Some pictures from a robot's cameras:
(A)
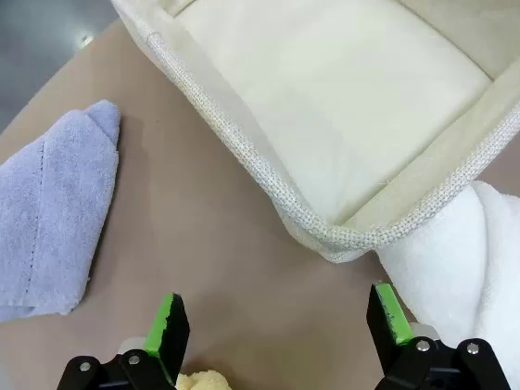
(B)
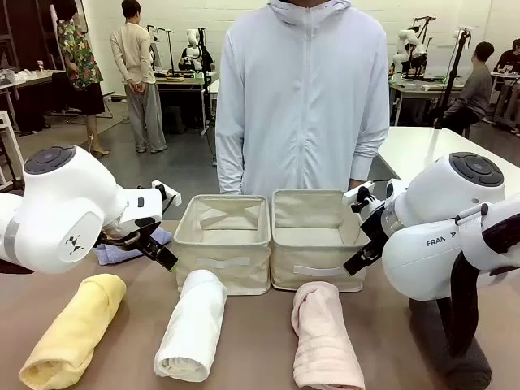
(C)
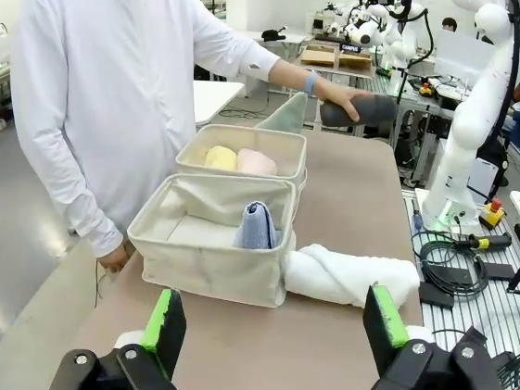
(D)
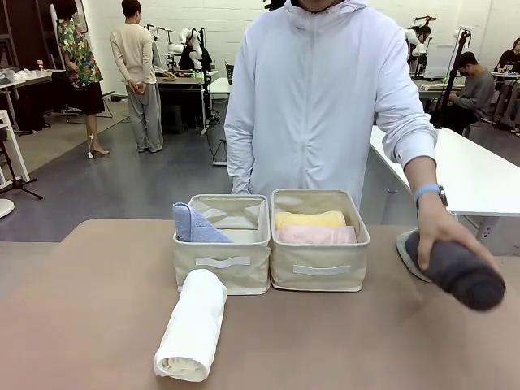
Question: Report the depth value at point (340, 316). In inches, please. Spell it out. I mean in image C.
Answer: twenty-two inches

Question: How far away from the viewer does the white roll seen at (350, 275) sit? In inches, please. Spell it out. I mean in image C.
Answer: twenty-two inches

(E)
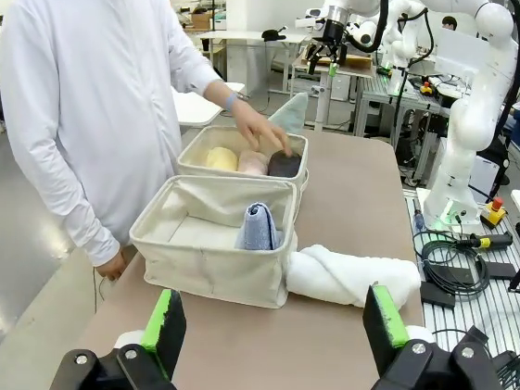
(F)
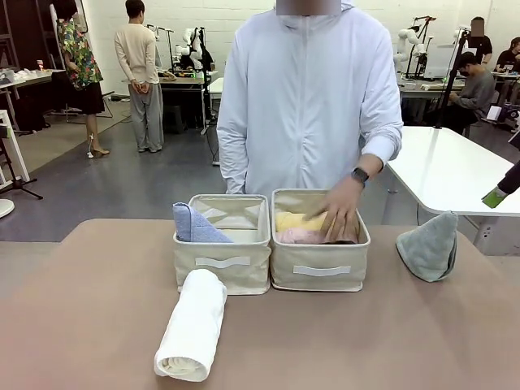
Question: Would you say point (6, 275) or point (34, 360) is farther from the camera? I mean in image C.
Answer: point (6, 275)

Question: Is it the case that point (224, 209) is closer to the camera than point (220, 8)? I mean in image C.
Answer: yes

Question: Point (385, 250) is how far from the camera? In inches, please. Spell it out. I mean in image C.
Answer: twenty-eight inches

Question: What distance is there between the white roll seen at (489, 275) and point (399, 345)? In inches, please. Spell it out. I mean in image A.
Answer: four inches

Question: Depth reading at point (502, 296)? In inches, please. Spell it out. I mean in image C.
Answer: twenty-nine inches

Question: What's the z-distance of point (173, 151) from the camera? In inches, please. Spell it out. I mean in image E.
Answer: thirty-four inches

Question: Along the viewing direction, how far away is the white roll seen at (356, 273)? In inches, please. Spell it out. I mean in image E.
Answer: twenty-two inches

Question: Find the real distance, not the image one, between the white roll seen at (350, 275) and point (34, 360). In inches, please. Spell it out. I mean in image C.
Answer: sixty-one inches

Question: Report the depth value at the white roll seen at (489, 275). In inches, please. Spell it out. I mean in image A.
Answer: six inches

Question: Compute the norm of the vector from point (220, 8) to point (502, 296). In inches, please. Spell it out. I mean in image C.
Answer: one hundred eighty-one inches

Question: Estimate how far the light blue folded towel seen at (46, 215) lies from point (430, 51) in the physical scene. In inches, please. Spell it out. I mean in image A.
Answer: thirteen inches

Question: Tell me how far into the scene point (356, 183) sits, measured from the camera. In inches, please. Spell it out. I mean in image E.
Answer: thirty-seven inches

